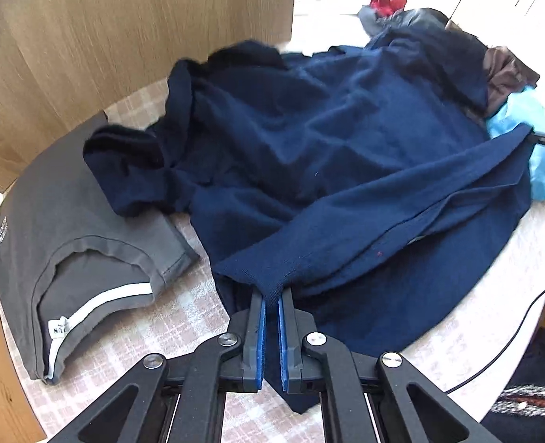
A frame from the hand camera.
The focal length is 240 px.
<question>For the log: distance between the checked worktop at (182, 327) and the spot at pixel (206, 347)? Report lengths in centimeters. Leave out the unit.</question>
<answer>14.9</answer>
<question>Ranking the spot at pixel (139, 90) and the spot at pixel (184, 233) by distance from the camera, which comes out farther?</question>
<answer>spot at pixel (139, 90)</answer>
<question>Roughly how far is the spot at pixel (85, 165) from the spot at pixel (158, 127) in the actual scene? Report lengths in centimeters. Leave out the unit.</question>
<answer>9.8</answer>
